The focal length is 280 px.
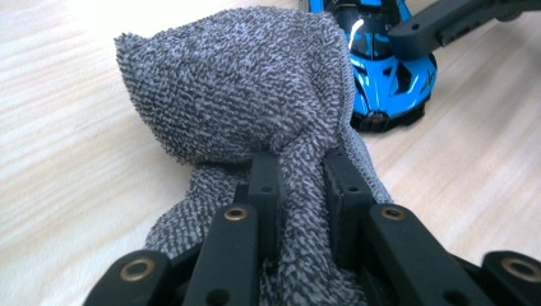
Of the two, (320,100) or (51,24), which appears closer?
(320,100)

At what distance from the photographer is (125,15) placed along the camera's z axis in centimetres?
17.4

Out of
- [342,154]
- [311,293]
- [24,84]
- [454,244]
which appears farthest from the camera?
[24,84]

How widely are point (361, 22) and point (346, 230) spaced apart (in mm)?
121

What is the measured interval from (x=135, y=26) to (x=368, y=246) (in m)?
0.181

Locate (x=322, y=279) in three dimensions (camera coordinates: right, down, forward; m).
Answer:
(0.013, 0.032, 0.069)

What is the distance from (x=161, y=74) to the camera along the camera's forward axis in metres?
0.090

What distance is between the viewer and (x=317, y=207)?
3.16 inches

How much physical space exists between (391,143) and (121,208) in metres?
0.131

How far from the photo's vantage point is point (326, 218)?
79 mm

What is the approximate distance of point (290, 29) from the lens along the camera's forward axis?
0.316ft

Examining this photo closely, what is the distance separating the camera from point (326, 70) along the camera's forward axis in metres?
0.096

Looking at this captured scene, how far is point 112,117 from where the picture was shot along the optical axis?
0.448ft

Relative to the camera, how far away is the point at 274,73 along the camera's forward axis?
0.288ft

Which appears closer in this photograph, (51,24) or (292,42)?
(292,42)

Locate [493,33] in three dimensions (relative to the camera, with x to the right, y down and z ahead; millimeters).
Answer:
(163, -88, 202)

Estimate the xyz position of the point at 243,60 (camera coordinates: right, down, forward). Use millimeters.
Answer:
(-9, -30, 89)

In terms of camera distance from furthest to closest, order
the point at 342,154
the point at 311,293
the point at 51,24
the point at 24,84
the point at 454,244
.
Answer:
the point at 51,24 → the point at 24,84 → the point at 454,244 → the point at 342,154 → the point at 311,293

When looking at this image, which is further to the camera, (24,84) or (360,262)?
(24,84)

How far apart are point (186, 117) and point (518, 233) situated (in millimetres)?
153

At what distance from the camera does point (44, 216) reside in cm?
11.1

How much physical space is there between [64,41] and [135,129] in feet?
0.260

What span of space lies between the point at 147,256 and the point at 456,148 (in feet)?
0.507
